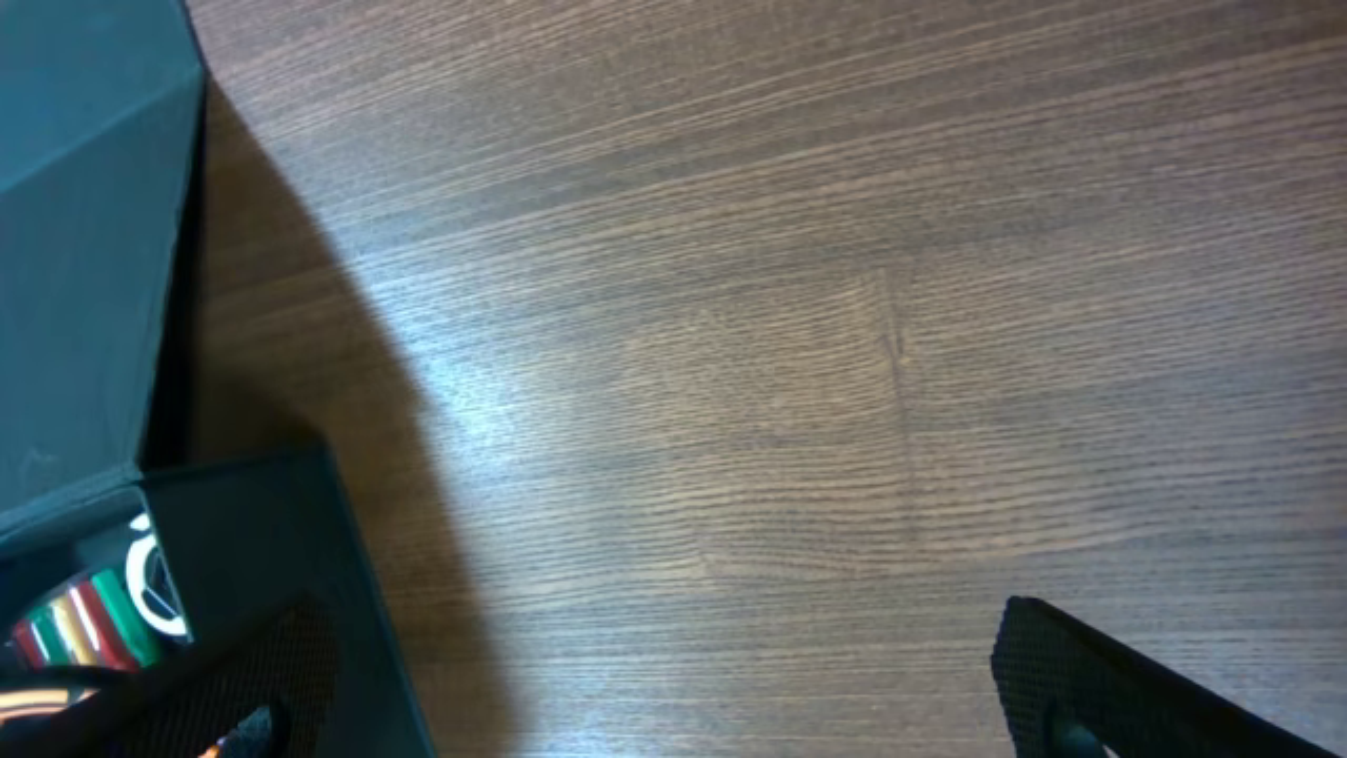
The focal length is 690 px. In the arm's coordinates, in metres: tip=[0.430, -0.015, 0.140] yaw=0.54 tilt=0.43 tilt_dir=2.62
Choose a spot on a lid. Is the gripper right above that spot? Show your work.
Lid: at (99, 64)
Where the gripper would land: (762, 451)
Error right in the image: about -0.294 m
Error up in the image: about 0.159 m
Image right, in the arm's axes = (cos(yaw), sin(yaw)) = (cos(0.54), sin(0.54)) = (0.858, 0.514)
Image up, in the arm's axes = (-sin(yaw), cos(yaw)) = (-0.514, 0.858)
Move = error right * image right + error up * image up = -0.294 * (0.858, 0.514) + 0.159 * (-0.514, 0.858) = (-0.334, -0.015) m
Target = tip + move = (0.430, -0.015) + (-0.334, -0.015) = (0.096, -0.030) m
Length of the move = sqrt((-0.334)^2 + (-0.015)^2) = 0.334 m
Lined up (within 0.02 m)? 0.334 >= 0.02, so no
